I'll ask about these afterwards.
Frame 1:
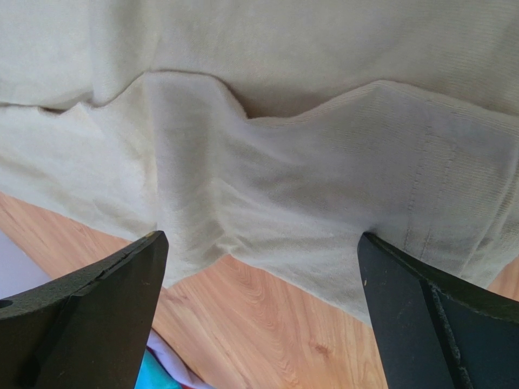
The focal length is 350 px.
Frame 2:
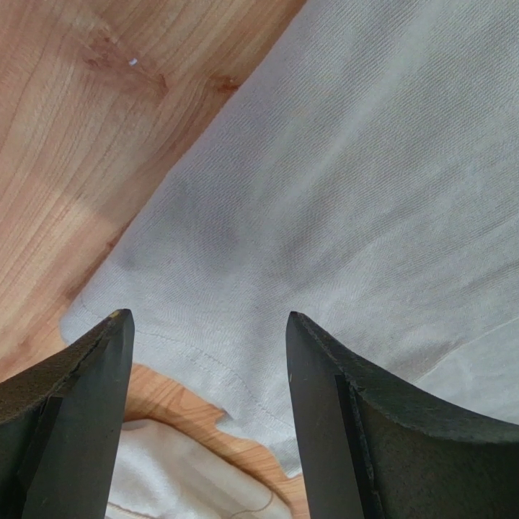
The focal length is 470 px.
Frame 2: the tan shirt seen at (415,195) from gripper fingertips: 0.074 m
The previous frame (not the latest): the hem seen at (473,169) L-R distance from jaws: 0.062 m right
